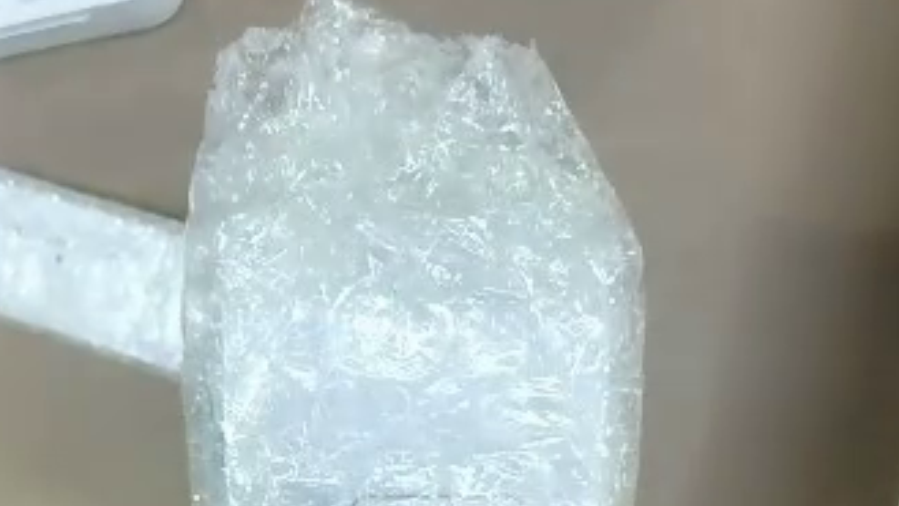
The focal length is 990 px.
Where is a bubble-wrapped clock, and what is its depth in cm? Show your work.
Location: (416, 441)
Endpoints: (192, 486), (635, 486)
Span in the image = 635 − 192 = 443 px
Physical span ≈ 5.0 cm
Depth = focal length × physical span ÷ span in the image = 990 × 5.0 ÷ 443 = 11.2 cm
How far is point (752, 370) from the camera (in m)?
0.416
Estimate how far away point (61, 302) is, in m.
0.347
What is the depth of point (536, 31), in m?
0.406
